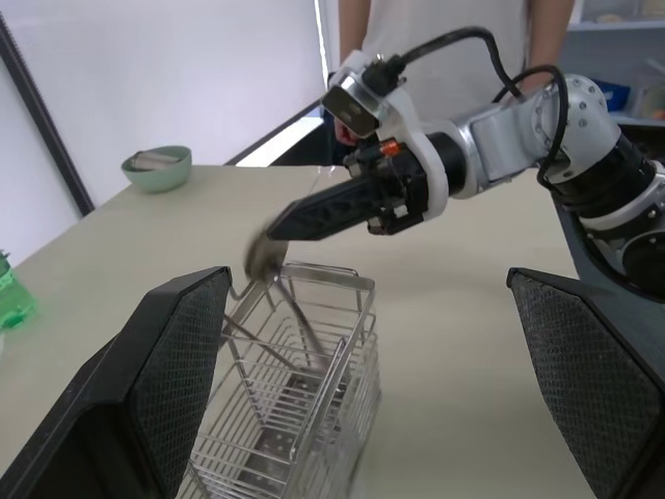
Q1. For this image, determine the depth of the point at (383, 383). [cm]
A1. 37.5cm

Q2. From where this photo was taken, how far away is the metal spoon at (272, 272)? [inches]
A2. 11.2in

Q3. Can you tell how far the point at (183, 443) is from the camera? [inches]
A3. 2.8in

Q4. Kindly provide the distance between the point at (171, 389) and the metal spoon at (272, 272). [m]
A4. 0.217m

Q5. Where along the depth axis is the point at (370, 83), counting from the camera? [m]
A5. 0.248m

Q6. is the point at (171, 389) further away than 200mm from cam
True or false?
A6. false

